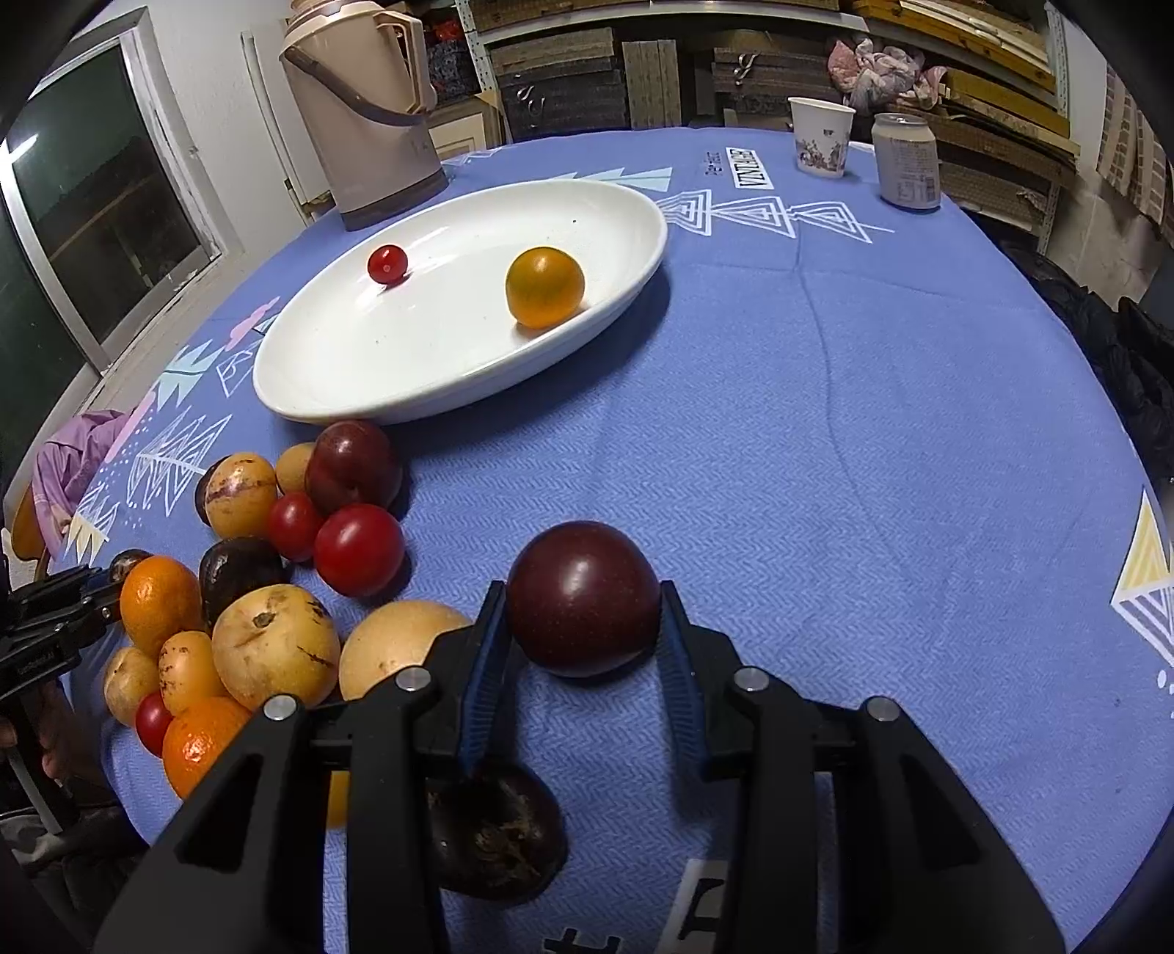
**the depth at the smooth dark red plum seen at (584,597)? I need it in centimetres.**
Its depth is about 10 centimetres.

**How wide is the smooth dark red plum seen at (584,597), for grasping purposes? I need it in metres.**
Probably around 0.04 metres.

